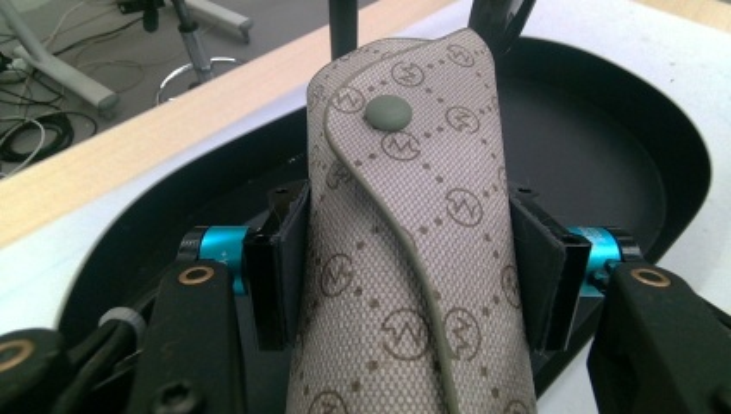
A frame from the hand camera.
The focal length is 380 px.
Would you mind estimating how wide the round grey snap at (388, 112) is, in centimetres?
1.1 centimetres
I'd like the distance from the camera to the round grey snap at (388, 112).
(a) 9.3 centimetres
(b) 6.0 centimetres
(a) 9.3 centimetres
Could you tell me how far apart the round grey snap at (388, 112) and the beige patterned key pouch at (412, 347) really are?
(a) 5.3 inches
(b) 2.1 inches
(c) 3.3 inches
(b) 2.1 inches
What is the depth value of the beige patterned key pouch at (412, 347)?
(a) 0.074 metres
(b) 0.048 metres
(a) 0.074 metres
